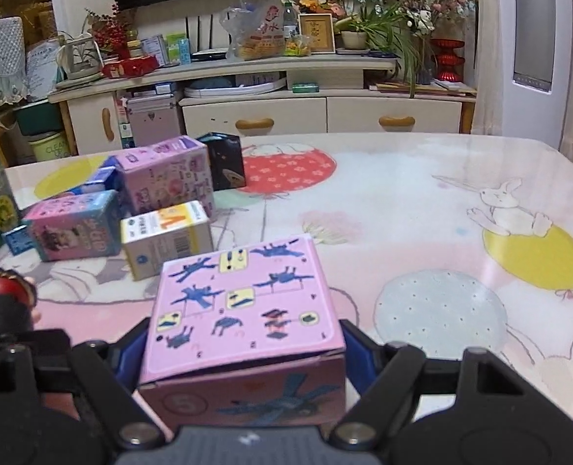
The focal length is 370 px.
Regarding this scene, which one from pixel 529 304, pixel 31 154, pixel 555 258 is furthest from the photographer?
pixel 31 154

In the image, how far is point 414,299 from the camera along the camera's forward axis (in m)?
0.222

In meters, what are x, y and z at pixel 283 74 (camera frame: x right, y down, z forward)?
(-0.002, -0.571, 1.241)

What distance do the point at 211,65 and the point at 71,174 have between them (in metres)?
0.931

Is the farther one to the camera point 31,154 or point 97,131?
point 31,154

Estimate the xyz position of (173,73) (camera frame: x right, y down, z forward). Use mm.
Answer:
(-391, -568, 1169)

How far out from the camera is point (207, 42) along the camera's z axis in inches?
53.10

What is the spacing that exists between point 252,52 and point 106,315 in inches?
46.28

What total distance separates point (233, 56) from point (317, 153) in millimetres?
942

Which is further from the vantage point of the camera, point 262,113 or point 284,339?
point 262,113

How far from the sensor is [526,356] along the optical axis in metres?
0.175

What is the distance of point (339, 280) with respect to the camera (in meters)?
0.241

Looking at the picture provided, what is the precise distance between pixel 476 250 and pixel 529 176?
193mm

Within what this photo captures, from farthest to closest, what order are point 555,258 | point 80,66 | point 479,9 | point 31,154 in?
point 31,154 → point 80,66 → point 479,9 → point 555,258

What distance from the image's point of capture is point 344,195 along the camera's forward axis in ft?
1.103

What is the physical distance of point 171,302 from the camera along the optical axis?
0.393 feet

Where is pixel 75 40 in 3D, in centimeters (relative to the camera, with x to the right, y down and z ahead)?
(-84.8, -81.0, 117.5)

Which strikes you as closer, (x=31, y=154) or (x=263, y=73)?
(x=263, y=73)

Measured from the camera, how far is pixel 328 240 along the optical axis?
278 millimetres

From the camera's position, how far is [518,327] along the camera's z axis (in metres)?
0.194

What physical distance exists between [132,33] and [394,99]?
1097 mm

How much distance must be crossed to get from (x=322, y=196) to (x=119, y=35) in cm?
139.9

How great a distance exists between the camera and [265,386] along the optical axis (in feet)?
0.324
